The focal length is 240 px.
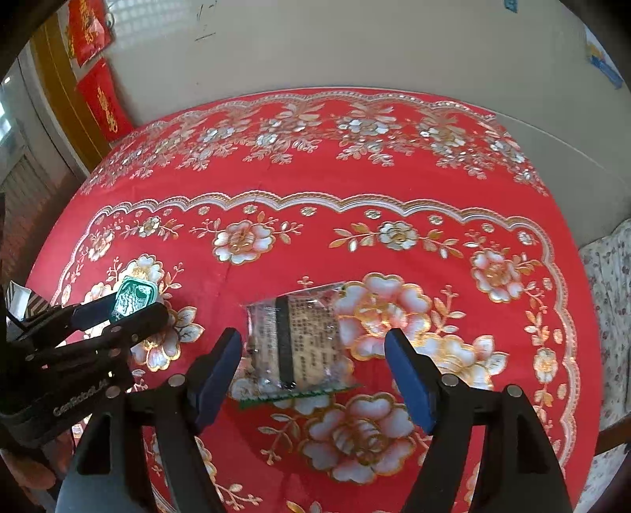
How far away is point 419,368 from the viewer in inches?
3.13

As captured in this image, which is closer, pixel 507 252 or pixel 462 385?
pixel 462 385

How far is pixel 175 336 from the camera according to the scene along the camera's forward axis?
0.486 feet

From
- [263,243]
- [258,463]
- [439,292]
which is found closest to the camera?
[258,463]

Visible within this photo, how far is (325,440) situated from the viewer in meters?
0.108

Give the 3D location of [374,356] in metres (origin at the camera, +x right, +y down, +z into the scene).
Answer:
(0.035, 0.052, 0.130)

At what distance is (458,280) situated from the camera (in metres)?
0.147

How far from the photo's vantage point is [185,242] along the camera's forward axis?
0.626ft

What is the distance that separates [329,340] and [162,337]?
0.123 meters

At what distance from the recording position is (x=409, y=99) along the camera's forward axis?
0.306 meters

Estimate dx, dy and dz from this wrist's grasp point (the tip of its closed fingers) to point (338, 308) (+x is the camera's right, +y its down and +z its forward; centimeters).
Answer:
(1.5, -1.1, 1.9)

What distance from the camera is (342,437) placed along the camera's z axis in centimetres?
10.8

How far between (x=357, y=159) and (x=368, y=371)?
0.632 ft

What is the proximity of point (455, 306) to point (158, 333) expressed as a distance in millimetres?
209

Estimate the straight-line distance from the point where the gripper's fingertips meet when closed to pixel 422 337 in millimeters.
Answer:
65

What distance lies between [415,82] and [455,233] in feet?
1.143

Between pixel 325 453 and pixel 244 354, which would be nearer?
pixel 325 453

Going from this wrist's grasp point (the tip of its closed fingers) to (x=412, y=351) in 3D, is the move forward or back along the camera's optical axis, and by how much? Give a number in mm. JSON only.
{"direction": "back", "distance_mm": 39}

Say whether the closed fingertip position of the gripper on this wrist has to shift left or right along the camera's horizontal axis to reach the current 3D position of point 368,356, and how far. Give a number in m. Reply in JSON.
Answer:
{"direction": "right", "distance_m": 0.031}

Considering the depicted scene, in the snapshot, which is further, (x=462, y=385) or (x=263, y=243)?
(x=263, y=243)

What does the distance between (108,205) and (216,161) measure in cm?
18.9

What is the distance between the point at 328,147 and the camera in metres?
0.238

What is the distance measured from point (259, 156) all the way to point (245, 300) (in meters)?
0.168

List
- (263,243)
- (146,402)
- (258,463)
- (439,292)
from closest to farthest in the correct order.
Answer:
1. (146,402)
2. (258,463)
3. (439,292)
4. (263,243)

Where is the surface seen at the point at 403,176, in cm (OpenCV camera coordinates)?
(8.4, -8.4, 20.4)

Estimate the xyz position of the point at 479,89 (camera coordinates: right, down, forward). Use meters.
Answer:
(0.313, -0.331, 0.281)

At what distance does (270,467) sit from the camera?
0.101 metres
